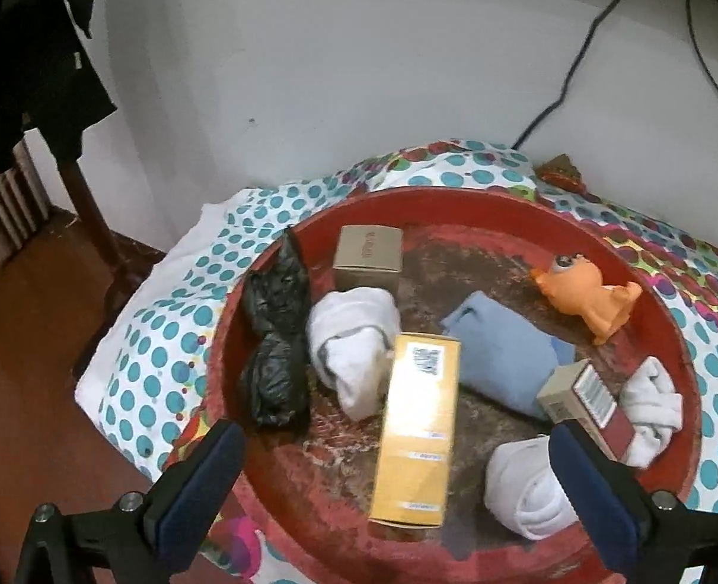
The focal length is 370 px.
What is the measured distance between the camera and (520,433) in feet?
0.631

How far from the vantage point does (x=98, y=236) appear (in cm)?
78.7

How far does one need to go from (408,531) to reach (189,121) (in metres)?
0.800

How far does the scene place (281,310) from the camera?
20.9 centimetres

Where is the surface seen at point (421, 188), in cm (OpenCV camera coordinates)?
(5.3, -9.2, 31.0)

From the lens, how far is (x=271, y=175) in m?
0.658

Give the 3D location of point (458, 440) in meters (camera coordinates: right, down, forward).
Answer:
(0.057, 0.086, 0.194)

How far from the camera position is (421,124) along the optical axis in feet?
1.496

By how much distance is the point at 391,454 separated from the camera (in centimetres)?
13.8

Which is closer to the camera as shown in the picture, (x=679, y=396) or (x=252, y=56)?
(x=679, y=396)

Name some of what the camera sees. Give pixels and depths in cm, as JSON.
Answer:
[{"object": "orange toy", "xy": [589, 295], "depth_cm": 22.2}, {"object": "small brown box", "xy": [370, 256], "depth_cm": 23.9}, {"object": "round red tray", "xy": [678, 366], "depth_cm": 18.0}, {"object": "yellow box", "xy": [417, 431], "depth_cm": 14.2}, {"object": "crumpled black bag", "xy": [275, 348], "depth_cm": 18.8}, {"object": "folded blue cloth", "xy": [503, 360], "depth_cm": 19.6}]

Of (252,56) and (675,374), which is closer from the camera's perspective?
(675,374)

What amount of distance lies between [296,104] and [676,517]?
61.8cm

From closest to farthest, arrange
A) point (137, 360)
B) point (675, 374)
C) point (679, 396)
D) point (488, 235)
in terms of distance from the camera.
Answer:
point (679, 396) < point (675, 374) < point (488, 235) < point (137, 360)

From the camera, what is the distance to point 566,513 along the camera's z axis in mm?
126

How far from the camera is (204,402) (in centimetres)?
22.2

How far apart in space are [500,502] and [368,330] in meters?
0.111

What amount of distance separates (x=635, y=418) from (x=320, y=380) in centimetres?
19.2
